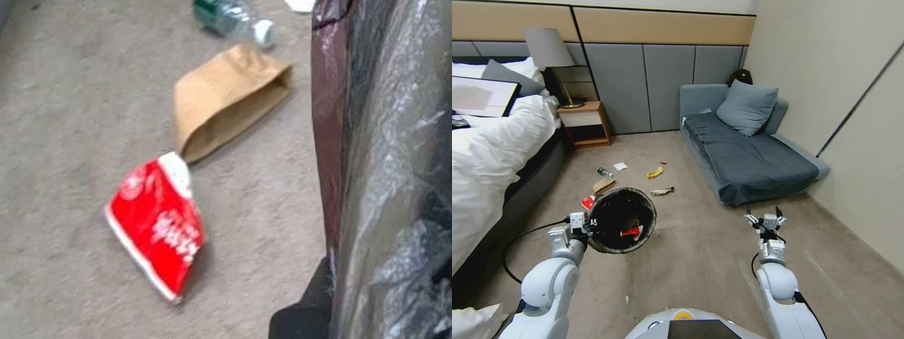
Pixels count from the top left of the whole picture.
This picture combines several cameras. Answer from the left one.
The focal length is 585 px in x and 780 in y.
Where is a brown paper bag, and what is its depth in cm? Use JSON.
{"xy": [225, 98], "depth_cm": 76.5}
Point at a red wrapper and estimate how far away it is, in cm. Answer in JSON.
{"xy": [157, 221], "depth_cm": 66.9}
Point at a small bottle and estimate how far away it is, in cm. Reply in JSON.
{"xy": [225, 8], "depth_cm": 93.9}
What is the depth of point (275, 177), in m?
0.745
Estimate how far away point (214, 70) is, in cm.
80.8
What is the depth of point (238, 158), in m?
0.764
